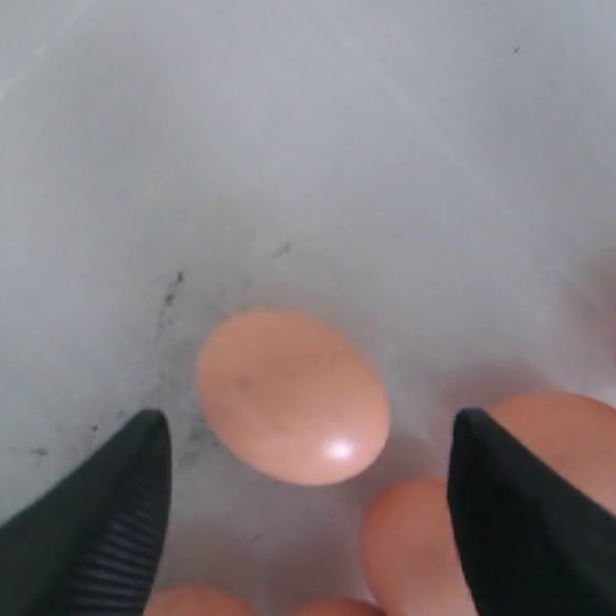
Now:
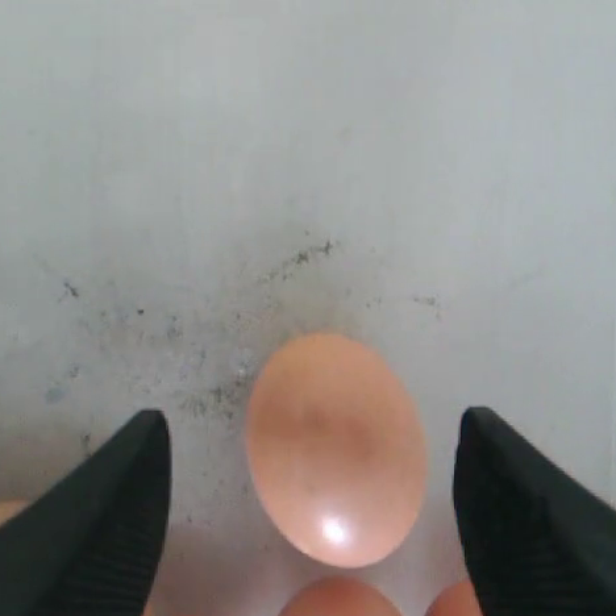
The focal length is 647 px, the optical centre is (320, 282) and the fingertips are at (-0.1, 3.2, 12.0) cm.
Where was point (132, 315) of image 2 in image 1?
[91, 433]
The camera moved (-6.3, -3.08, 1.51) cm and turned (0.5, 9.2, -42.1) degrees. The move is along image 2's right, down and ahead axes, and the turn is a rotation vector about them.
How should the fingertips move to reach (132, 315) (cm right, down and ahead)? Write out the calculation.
Match in image 1: (91, 433)
Lens distortion: small
Without the rotation = (91, 433) rotated by (-0.5, -9.2, 42.1) degrees = (-75, 204)
Parallax in x = -75 - 132 = -207 px
Pixels from centre = -75 - 320 = -395 px
Depth = (focal length * move right - pixels from centre * move ahead) / parallax = (647 * (-6.3) - (-395) * 1.51) / (-207) = (-4076.1 - (-596.45)) / (-207) = -3479.65 / (-207) = 16.8 cm
Right of the camera = (x - centre x) * depth / focal length = (132 - 320) * 16.8 / 647 = -4.9 cm
Down from the camera = (y - centre y) * depth / focal length = (315 - 282) * 16.8 / 647 = 0.9 cm
Offset = (right, down, depth) - fingertips = (-4.9, 0.9, 16.8) - (-0.1, 3.2, 12.0) = (-4.8, -2.3, 4.8) cm
Between the fingers? no
